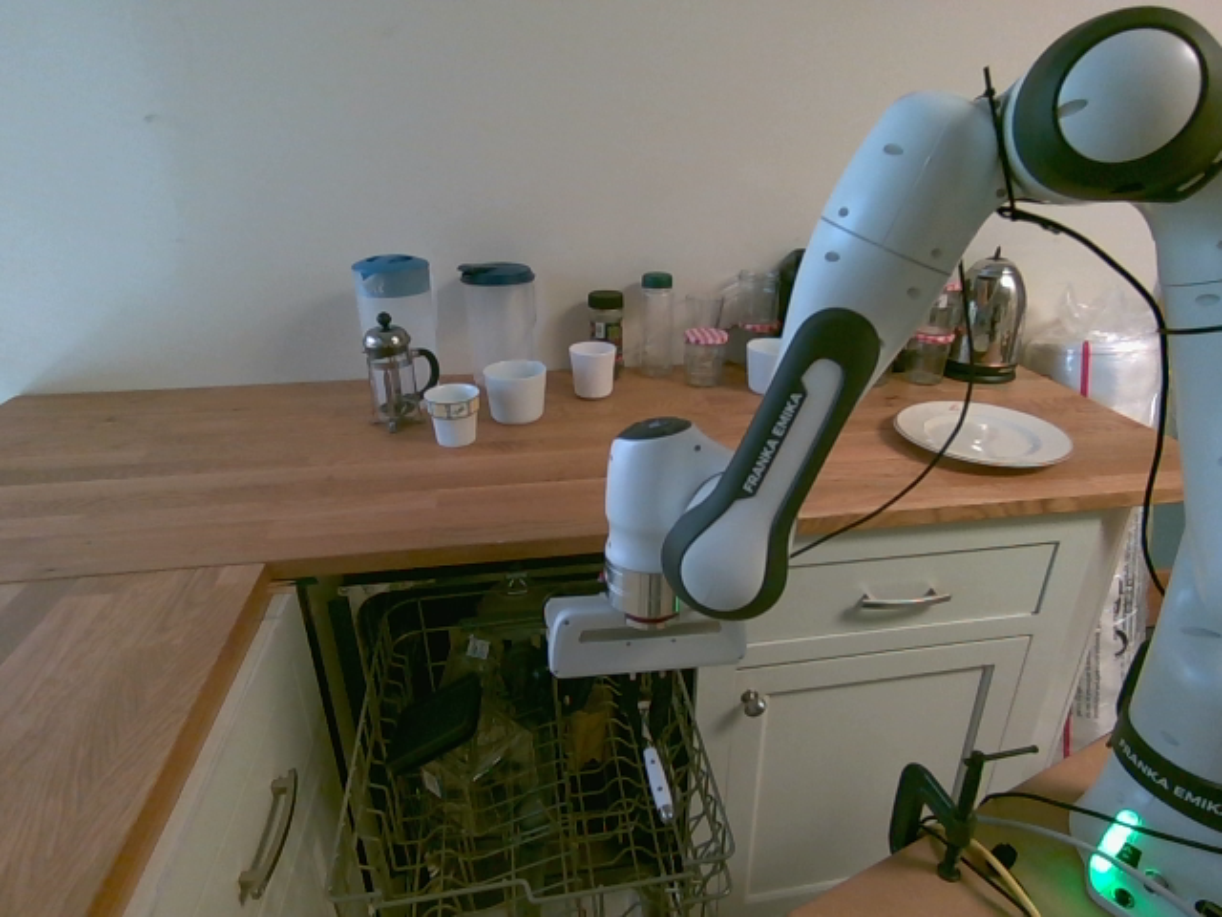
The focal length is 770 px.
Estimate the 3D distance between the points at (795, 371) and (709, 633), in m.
0.32
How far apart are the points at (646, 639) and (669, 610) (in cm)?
5.2
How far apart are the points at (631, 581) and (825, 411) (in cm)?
25.3
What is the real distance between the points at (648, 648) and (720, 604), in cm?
18.5
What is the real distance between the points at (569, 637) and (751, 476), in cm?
27.3
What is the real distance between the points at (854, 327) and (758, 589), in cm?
20.5
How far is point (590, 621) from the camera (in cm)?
73.5
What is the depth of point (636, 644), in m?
0.75
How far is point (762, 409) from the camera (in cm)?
56.3
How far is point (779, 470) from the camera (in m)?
0.56
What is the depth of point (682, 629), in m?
0.75
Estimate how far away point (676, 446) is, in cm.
67.0
